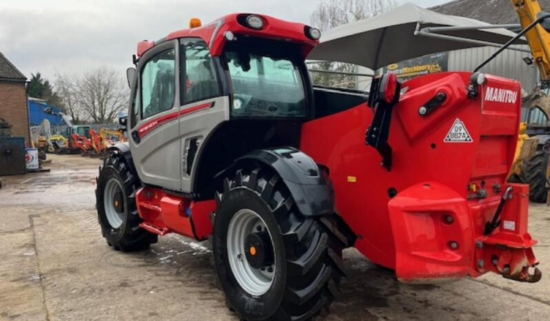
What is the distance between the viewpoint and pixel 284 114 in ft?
12.3

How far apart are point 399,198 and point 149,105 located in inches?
113

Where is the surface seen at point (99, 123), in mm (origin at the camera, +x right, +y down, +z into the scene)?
(-20475, -4304, 51969)

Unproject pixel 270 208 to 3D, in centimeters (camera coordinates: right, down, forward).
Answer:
(-3, 32, 293)

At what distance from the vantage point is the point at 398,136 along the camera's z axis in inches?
114

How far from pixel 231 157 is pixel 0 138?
13.8 meters

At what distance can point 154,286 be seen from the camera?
4.13 m

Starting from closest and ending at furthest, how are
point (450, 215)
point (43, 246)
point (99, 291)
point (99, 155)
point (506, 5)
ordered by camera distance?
point (450, 215) < point (99, 291) < point (43, 246) < point (506, 5) < point (99, 155)

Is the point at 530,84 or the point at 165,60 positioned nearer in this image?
the point at 165,60

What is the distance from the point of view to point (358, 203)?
10.6ft

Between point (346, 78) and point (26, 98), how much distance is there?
49.3 ft

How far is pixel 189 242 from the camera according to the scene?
19.0 ft

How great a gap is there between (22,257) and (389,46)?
7965mm

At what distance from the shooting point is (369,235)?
3234mm

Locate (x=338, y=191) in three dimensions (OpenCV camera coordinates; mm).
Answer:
(474, 230, 3346)

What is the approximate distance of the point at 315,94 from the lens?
13.6ft

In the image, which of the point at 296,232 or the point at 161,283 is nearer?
the point at 296,232

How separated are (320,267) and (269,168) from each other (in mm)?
772

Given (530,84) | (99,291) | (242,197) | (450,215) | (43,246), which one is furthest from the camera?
(530,84)

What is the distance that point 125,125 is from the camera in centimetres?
536

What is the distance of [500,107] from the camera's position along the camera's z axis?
9.24 feet

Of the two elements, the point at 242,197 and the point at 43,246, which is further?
the point at 43,246

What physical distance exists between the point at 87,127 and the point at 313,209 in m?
34.8
